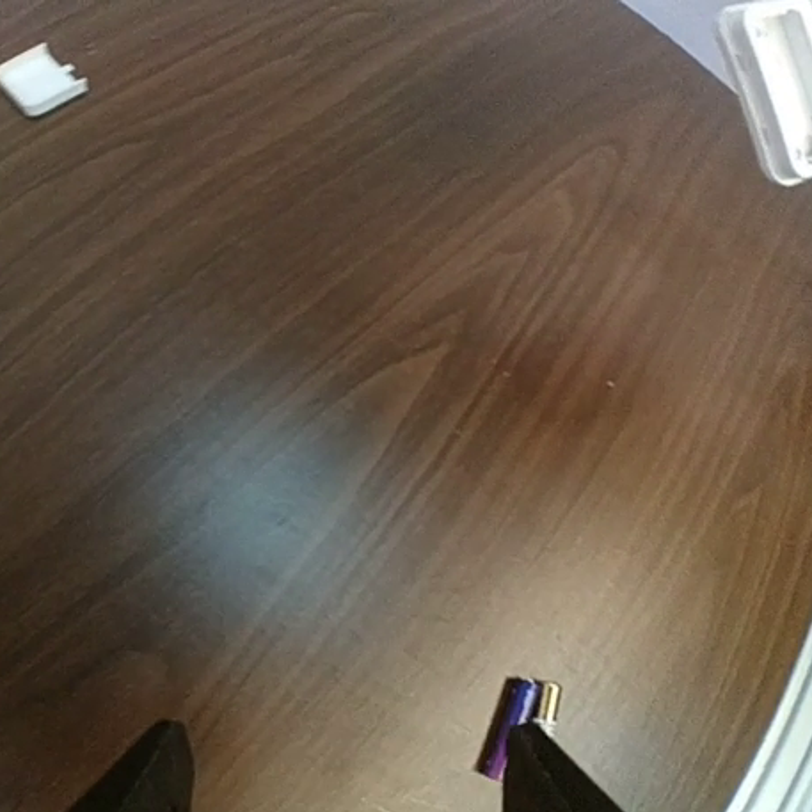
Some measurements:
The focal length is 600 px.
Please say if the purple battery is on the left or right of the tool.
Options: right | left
right
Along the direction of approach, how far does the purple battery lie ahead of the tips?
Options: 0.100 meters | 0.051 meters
0.100 meters
